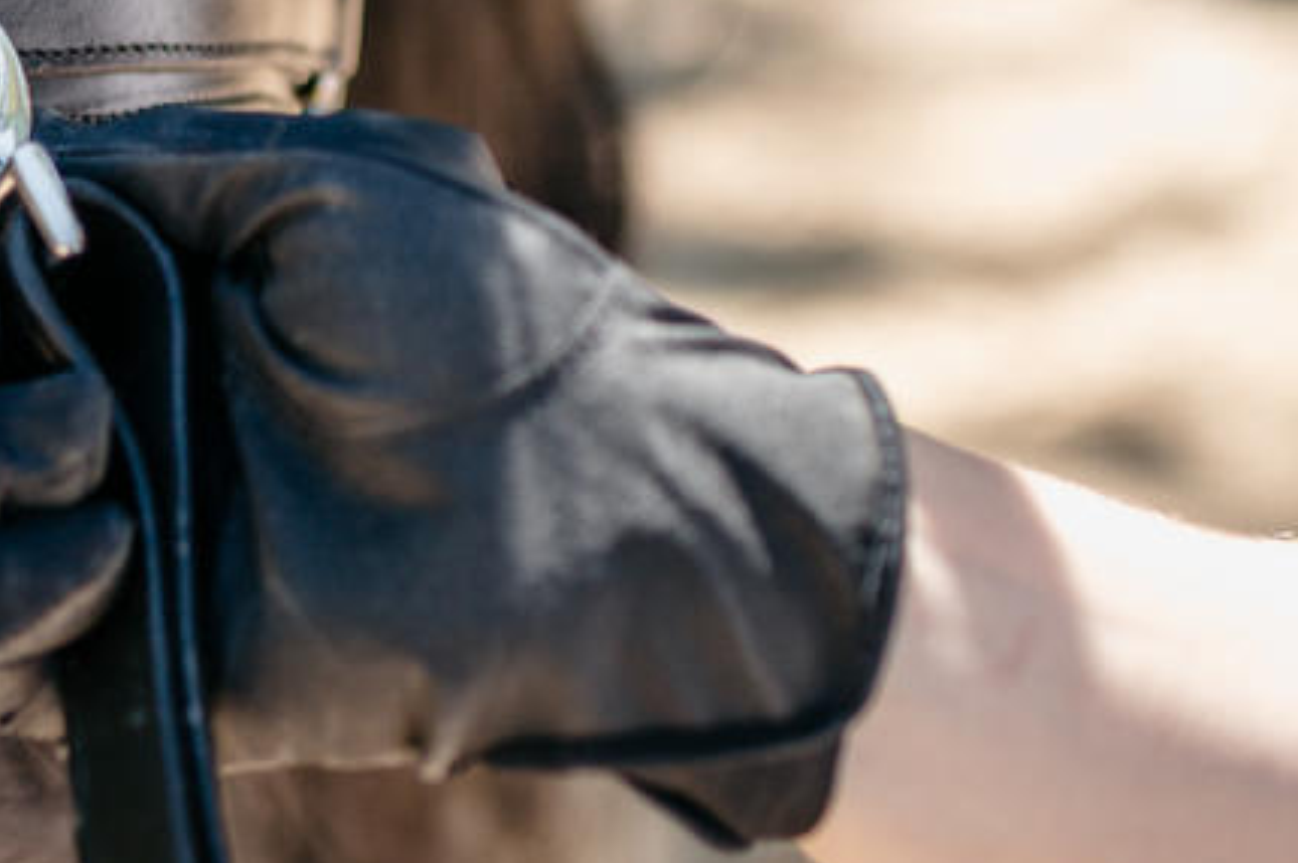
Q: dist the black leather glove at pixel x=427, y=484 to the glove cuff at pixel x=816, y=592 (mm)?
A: 65 mm.
